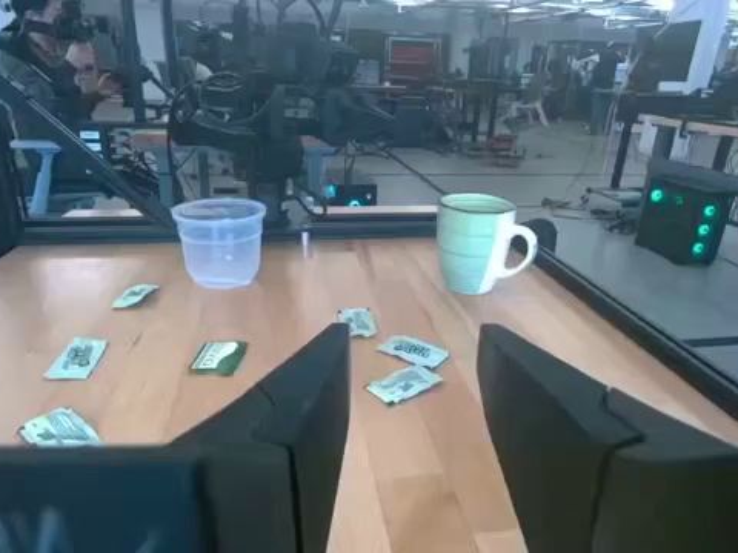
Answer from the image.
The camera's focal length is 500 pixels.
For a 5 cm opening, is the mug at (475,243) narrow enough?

nope

